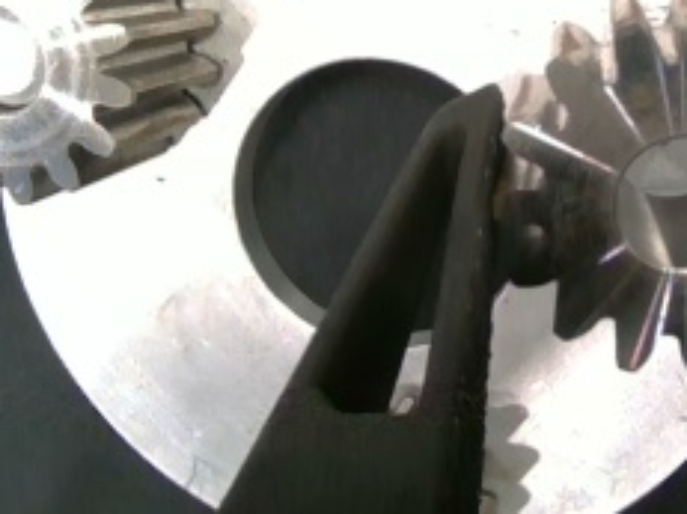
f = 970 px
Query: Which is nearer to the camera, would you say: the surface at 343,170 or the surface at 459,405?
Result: The surface at 459,405
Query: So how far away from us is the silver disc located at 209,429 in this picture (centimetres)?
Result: 18.9 centimetres
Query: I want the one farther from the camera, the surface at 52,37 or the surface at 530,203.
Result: The surface at 52,37
